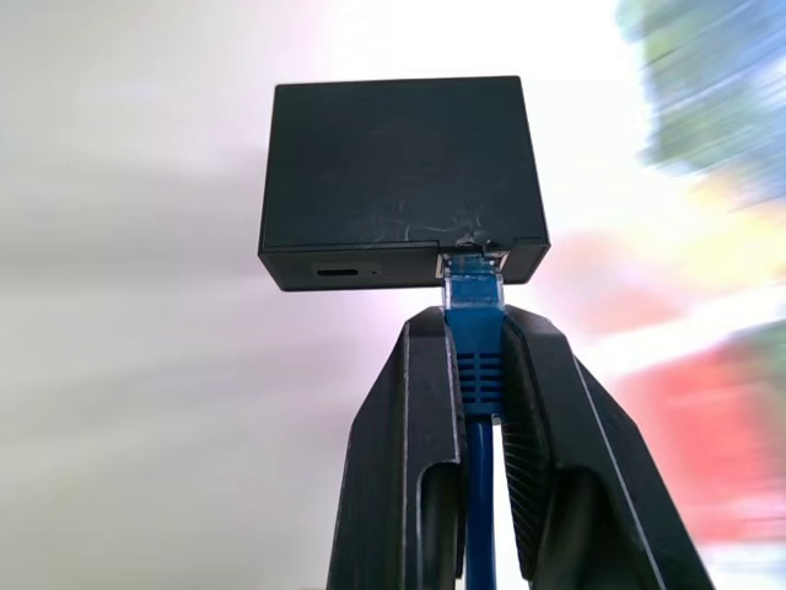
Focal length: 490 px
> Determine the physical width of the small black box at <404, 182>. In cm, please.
5.6cm
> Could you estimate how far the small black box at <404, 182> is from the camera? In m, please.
Estimated at 0.099m.
